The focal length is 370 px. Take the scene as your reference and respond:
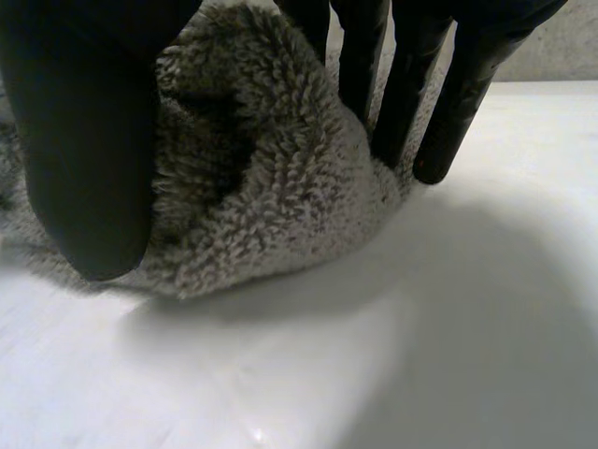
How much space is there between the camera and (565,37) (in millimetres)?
488

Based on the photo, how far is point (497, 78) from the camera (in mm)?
551

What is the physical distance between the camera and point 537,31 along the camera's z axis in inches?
19.83
